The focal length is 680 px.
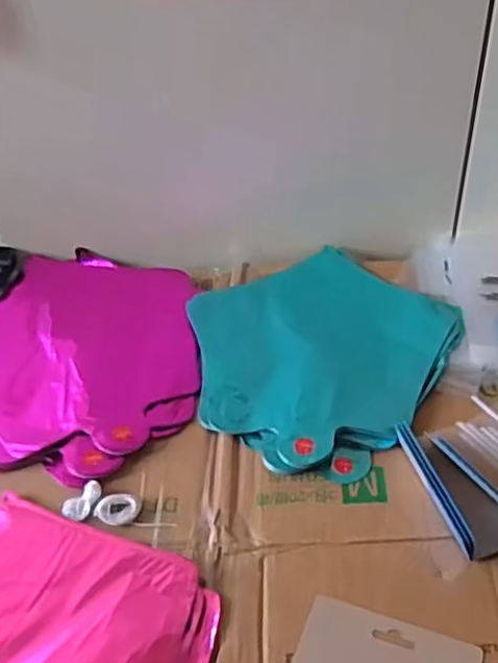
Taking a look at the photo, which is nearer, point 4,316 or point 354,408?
point 354,408

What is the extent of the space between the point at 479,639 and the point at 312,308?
336 mm

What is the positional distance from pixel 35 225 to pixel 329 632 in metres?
0.489

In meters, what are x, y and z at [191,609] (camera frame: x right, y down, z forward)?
(-0.038, 0.184, 0.439)

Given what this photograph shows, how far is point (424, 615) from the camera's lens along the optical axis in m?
0.425

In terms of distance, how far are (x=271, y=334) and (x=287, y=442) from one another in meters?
0.128

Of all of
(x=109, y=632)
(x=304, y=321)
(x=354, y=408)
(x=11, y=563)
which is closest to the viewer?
(x=109, y=632)

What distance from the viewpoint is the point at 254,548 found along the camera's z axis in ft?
1.551

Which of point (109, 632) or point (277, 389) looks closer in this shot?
point (109, 632)

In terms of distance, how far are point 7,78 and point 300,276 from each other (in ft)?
0.994

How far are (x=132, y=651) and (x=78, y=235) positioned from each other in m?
0.436

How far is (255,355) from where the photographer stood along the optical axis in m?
0.602

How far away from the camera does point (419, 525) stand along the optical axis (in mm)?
471

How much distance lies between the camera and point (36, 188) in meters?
0.690

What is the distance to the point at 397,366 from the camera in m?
0.580

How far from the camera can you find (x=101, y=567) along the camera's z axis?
1.524 ft

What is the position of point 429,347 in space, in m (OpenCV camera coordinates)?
(0.162, 0.015, 0.594)

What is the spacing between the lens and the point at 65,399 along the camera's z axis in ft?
1.928

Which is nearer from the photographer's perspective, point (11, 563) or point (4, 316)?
point (11, 563)

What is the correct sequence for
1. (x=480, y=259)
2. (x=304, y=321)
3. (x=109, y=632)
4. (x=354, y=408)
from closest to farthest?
(x=109, y=632) < (x=354, y=408) < (x=304, y=321) < (x=480, y=259)

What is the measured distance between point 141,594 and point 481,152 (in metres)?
0.542

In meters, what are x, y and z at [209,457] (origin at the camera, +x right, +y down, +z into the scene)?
(-0.030, 0.101, 0.539)

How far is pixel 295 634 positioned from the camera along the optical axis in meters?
0.426
